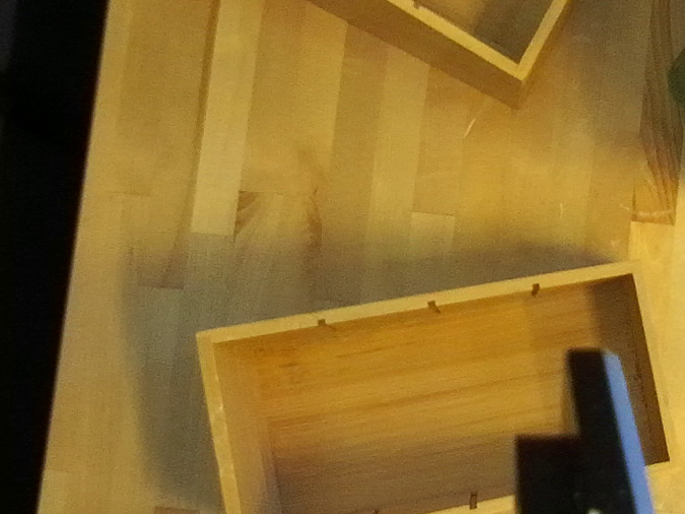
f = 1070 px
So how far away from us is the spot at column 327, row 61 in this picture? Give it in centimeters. Depth: 70.8cm.
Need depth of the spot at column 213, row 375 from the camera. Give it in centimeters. Roughly 57.6cm.
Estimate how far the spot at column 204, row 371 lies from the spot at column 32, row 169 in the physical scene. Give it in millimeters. I get 433mm.
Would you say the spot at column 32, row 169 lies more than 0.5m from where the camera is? yes
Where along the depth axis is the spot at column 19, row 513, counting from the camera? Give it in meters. I'd estimate 0.934m.
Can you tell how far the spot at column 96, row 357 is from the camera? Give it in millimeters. Roughly 705mm.
